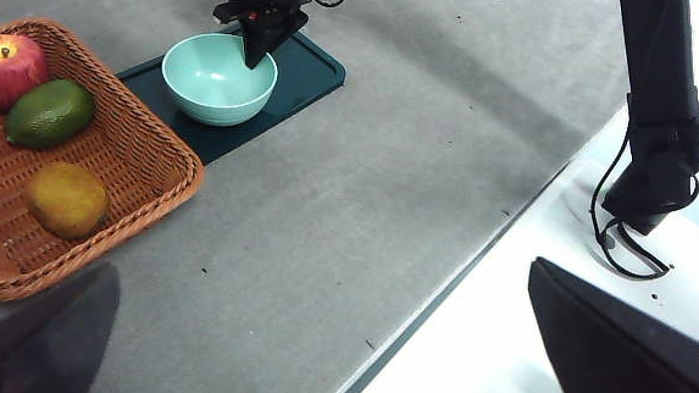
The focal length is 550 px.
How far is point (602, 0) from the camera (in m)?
0.943
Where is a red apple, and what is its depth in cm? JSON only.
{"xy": [6, 68], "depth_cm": 52.4}
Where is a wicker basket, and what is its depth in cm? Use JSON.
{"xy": [136, 155], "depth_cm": 53.7}
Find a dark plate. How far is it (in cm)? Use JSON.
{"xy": [306, 73], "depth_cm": 69.7}
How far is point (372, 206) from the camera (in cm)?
57.4
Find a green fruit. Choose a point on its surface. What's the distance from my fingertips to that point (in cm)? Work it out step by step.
Where the fingertips would meet: at (330, 275), depth ≈ 12.3 cm
Green fruit: at (50, 110), depth ≈ 51.9 cm
Ahead = object depth − fingertip depth = 51.9 − 12.3 = 39.6 cm
Right of the fingertips ≈ -25.8 cm
Down from the fingertips ≈ -5.9 cm
Total distance = √(ahead² + right² + down²) = √(39.6² + (-25.8)² + (-5.9)²) = 47.6 cm
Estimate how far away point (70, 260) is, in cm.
41.9
